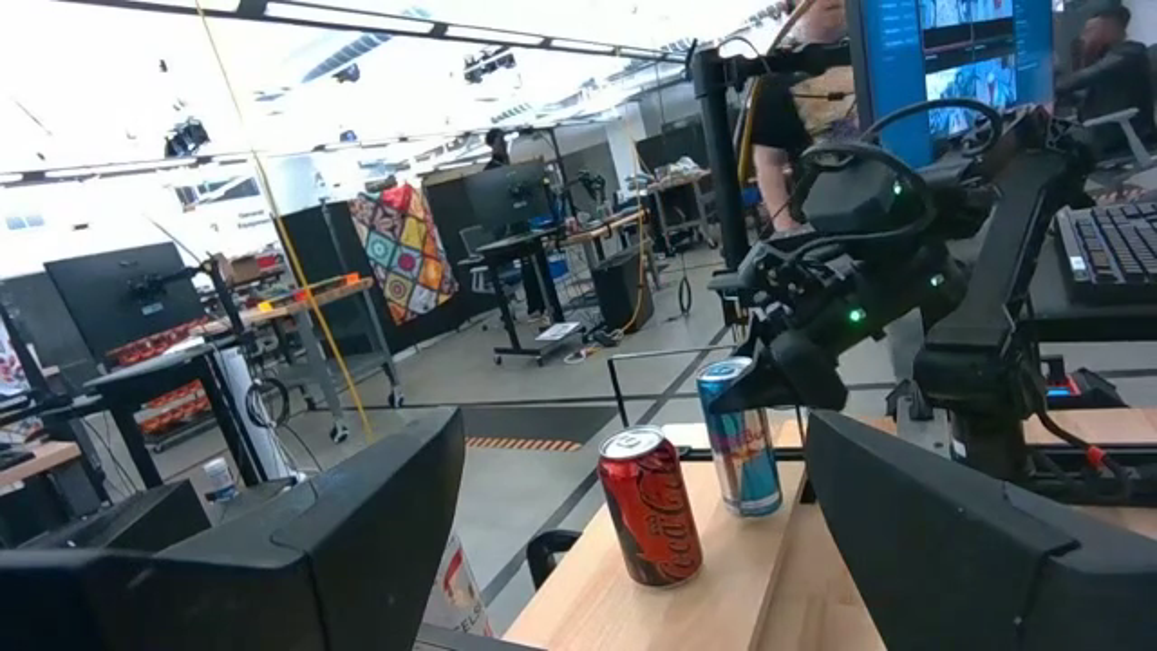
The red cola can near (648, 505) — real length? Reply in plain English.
close to 13.0 centimetres
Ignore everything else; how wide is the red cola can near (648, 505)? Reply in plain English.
Around 6.2 centimetres, I'd say.
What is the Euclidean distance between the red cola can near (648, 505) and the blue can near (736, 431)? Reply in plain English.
They're about 11.0 centimetres apart.
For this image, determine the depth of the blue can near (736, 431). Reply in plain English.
I'd estimate 50.9 centimetres.
